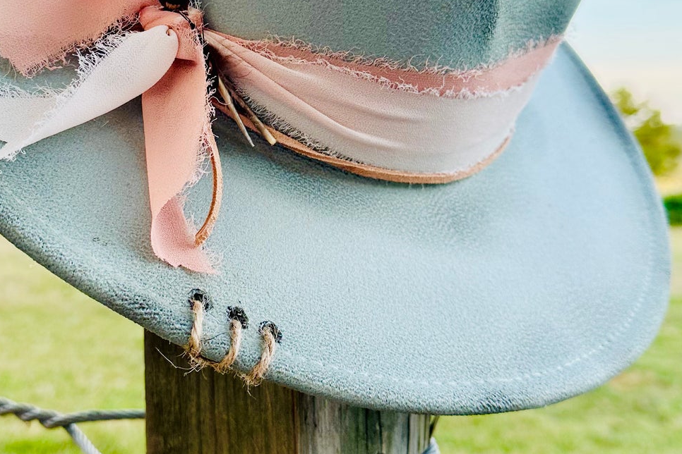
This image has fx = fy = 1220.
Q1. Work out how far the frayed pink ribbon at (258, 74) is from the camera's viewpoint.
1: 99.4 cm
2: 48.8 cm
3: 69.6 cm
4: 34.2 cm
A1. 2: 48.8 cm

